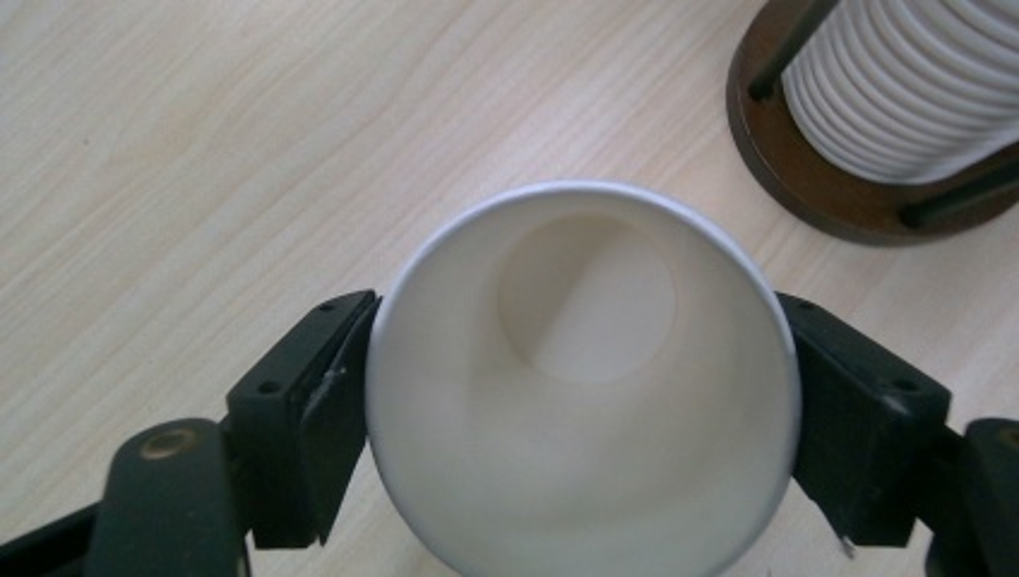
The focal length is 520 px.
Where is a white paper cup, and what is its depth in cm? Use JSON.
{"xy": [585, 381], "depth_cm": 11.3}
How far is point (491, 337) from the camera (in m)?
0.109
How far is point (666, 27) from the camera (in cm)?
19.7
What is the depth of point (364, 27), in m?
0.199
